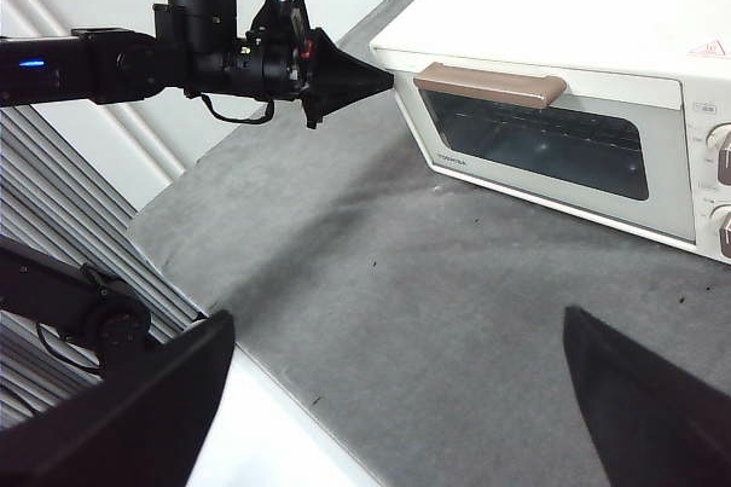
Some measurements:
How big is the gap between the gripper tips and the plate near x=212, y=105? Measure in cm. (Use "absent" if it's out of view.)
absent

The oven near x=580, y=88 relative to the end effector axis, up/down, as seen from the wrist camera? Measure in cm. Use signs: + is up. (Use "absent" if it's out of view.)
0.2

